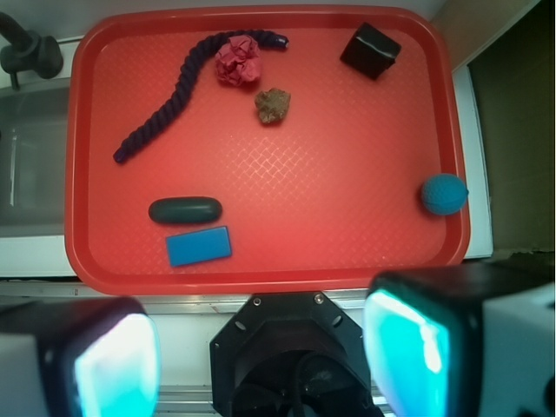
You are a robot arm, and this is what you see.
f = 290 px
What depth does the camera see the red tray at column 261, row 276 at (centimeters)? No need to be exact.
28 centimeters.
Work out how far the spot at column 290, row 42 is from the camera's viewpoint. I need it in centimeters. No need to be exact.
31 centimeters.
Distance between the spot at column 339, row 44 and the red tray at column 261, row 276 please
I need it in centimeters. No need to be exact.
27 centimeters.
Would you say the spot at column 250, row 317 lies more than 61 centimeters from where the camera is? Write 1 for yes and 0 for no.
0
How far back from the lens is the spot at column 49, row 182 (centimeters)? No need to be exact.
30 centimeters.
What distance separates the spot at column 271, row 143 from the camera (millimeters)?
302 millimeters.
